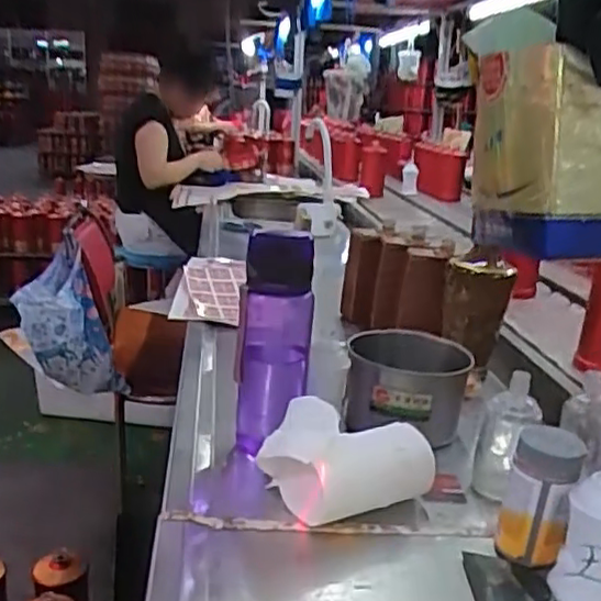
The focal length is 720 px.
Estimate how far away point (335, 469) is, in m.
0.623
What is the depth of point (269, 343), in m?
0.694
